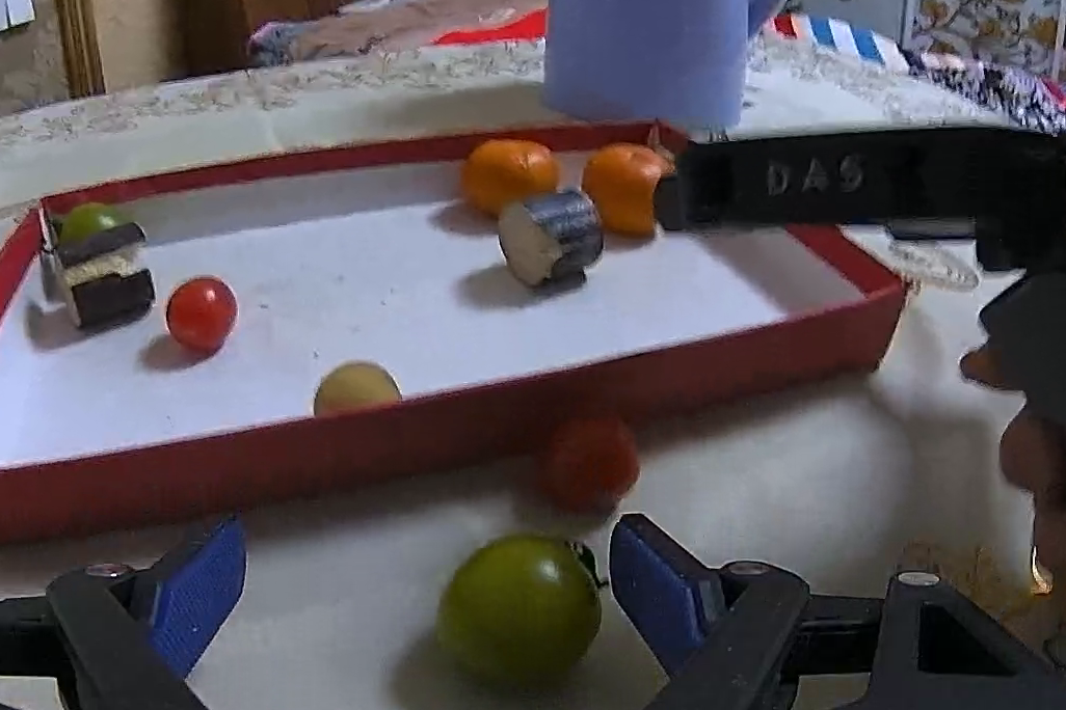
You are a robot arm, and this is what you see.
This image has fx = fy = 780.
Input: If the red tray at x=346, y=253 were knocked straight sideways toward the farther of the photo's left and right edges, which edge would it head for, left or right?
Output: right
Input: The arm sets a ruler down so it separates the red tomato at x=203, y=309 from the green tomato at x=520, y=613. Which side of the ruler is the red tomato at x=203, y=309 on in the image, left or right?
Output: left
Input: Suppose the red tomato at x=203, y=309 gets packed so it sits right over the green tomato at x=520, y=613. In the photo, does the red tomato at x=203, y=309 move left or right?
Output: right
